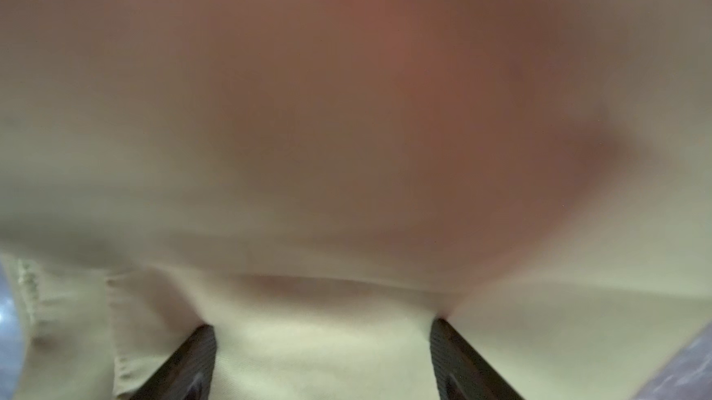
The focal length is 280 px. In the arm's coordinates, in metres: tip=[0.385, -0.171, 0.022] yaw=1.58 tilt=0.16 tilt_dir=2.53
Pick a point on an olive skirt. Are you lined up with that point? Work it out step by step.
Olive skirt: at (316, 370)
Spot straight below the gripper: (322, 327)
Error right in the image ≈ -0.002 m
Error up in the image ≈ -0.020 m
Image right, in the arm's axes = (cos(yaw), sin(yaw)) = (cos(1.58), sin(1.58)) = (-0.009, 1.000)
Image up, in the arm's axes = (-sin(yaw), cos(yaw)) = (-1.000, -0.009)
Move = error right · image right + error up · image up = -0.002 · (-0.009, 1.000) + (-0.020) · (-1.000, -0.009) = (0.020, -0.002) m
New position = tip + move = (0.385, -0.171) + (0.020, -0.002) = (0.405, -0.173) m
Length of the move = √(0.020² + (-0.002)²) = 0.02010 m
Lined up (within 0.02 m)? 0.02010 ≥ 0.02, so no
